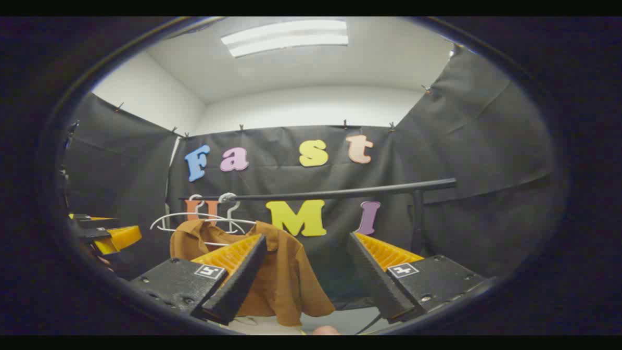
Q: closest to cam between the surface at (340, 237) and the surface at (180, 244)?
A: the surface at (180, 244)
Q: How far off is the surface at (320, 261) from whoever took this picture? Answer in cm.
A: approx. 98.2 centimeters
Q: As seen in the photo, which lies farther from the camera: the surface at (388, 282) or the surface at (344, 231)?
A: the surface at (344, 231)
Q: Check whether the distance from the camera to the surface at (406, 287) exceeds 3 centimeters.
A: yes
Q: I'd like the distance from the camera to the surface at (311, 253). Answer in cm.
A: approx. 100.4 centimeters
